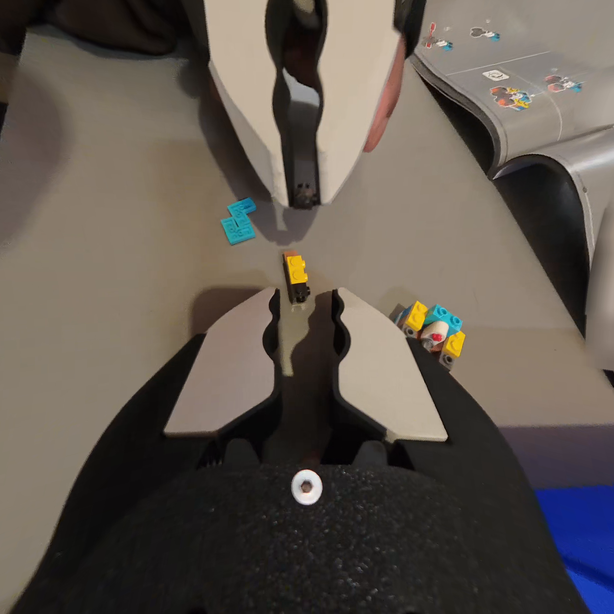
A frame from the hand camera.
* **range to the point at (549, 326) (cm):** 17.0
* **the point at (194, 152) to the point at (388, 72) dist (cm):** 13.5
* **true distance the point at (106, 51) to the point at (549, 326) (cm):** 35.9
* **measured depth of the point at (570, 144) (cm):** 17.4
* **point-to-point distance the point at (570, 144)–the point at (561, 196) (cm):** 4.1
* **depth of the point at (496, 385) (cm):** 15.6
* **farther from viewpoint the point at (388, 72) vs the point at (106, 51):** point at (106, 51)
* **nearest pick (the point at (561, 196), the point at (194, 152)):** point at (194, 152)
